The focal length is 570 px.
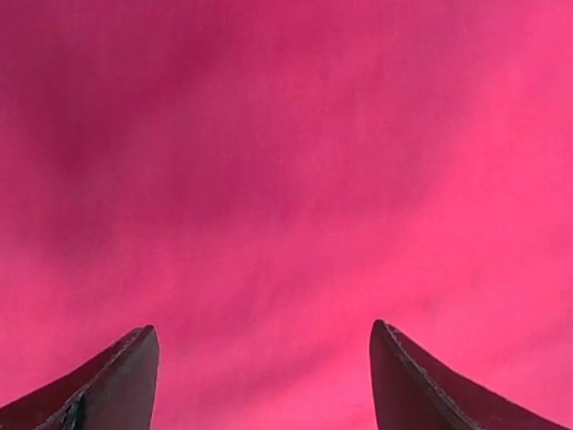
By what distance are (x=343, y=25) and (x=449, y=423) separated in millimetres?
111

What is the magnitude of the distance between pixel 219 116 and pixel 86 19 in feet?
0.134

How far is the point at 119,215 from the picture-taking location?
162 mm

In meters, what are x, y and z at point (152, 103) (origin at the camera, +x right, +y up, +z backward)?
(-0.035, 0.029, -0.150)

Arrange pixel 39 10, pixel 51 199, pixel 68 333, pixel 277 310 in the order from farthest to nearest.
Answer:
pixel 277 310 > pixel 68 333 > pixel 51 199 > pixel 39 10

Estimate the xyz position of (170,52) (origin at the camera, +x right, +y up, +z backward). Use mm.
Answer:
(-29, 40, -145)

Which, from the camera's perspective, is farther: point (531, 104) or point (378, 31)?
point (531, 104)

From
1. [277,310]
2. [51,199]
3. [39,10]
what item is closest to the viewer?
[39,10]

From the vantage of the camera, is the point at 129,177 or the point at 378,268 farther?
the point at 378,268

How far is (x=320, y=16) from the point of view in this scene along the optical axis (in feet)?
0.506

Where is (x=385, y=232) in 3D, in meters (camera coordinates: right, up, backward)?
(0.033, -0.006, -0.194)

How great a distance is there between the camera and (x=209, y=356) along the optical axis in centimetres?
19.5

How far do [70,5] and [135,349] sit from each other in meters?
0.081

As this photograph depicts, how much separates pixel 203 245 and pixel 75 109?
0.055 m

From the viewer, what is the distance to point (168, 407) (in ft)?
0.658

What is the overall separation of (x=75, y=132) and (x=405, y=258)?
0.118 metres

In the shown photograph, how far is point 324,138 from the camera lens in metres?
0.171

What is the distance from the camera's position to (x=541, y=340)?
0.819 ft

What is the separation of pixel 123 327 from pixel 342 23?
0.112 metres

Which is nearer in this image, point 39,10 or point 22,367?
point 39,10

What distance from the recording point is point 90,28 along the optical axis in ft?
0.450

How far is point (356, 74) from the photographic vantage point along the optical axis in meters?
0.165

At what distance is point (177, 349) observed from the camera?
190mm
